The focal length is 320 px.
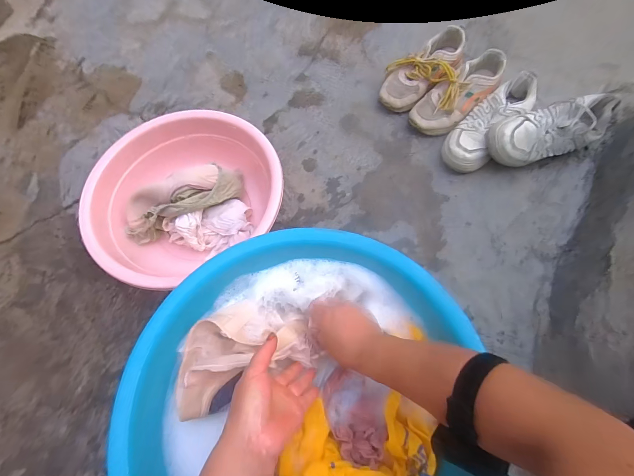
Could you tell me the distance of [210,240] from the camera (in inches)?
24.83

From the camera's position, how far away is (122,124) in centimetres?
78.3

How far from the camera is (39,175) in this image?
73.3 centimetres

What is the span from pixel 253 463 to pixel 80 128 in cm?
86.9

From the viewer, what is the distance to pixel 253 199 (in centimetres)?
67.6

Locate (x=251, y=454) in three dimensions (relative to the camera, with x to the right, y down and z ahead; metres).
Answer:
(-0.061, 0.203, 0.295)

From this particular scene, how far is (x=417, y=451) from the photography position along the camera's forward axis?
0.39 metres

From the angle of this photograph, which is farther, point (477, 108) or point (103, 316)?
point (477, 108)

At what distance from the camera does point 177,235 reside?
61.8 cm

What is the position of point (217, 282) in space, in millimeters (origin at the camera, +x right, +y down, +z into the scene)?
(-149, 66, 472)

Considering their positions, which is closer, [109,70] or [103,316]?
[103,316]

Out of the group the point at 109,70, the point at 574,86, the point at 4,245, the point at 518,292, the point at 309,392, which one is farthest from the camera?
the point at 109,70

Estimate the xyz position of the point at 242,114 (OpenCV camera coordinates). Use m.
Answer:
(-0.180, -0.298, 0.766)

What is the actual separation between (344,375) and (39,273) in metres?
0.64

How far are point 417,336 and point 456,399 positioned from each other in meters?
0.18

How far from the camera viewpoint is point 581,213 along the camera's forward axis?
0.60 m

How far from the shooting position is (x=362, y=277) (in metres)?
0.48

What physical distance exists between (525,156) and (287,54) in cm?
62.9

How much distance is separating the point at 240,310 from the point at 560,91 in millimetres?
874

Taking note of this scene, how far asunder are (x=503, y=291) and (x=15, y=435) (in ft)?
2.88

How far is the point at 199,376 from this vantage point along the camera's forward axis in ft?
1.34

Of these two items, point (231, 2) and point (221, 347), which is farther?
point (231, 2)

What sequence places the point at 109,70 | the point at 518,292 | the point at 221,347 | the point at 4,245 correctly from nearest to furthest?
the point at 221,347
the point at 518,292
the point at 4,245
the point at 109,70
